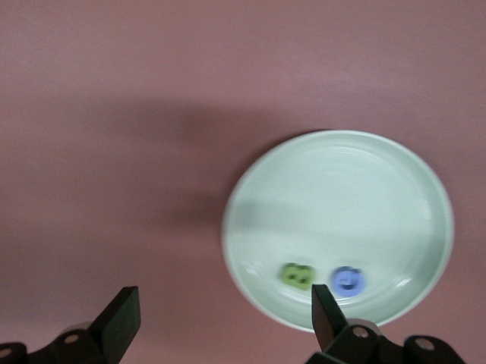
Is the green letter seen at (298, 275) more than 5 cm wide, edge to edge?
Nope.
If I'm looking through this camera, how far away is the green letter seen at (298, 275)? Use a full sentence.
The green letter seen at (298, 275) sits 29.0 cm from the camera.
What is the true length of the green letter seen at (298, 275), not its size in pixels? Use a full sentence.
The object referred to as the green letter seen at (298, 275) is roughly 3.3 cm long.
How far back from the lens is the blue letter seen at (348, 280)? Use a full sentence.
From the lens, the blue letter seen at (348, 280) is about 28.6 cm away.
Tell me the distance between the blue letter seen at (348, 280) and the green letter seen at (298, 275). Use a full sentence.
The direct distance between the blue letter seen at (348, 280) and the green letter seen at (298, 275) works out to 4.9 cm.
